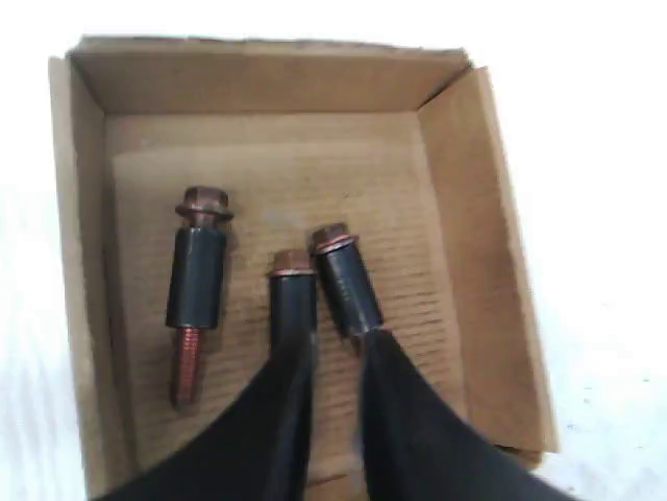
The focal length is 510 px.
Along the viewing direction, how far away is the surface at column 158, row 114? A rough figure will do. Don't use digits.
Twenty centimetres.

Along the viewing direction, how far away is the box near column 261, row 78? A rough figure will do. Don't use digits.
Nineteen centimetres.

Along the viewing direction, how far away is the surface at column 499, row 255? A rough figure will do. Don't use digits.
Twenty centimetres.

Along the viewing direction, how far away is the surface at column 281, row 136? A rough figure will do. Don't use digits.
Twenty-one centimetres.

